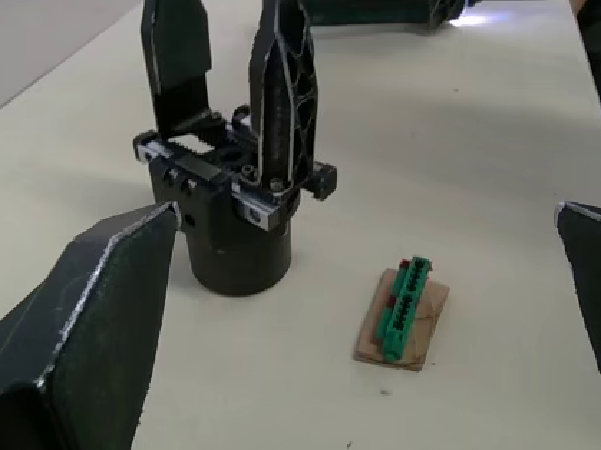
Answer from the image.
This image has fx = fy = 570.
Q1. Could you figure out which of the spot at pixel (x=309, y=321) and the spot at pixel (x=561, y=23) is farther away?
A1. The spot at pixel (x=561, y=23).

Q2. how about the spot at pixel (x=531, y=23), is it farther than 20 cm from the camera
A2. Yes.

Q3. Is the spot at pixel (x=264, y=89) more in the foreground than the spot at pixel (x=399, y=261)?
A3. Yes.

